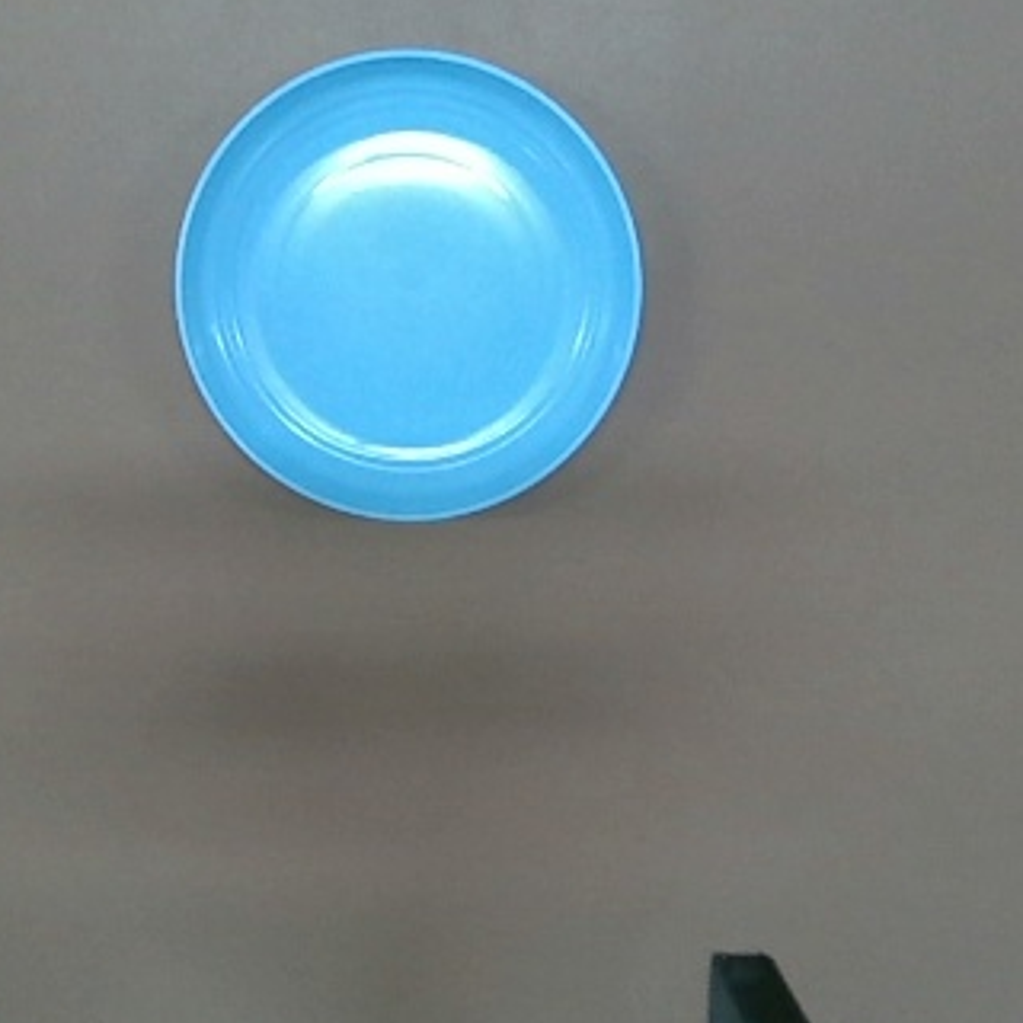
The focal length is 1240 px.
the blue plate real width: 19.8 cm.
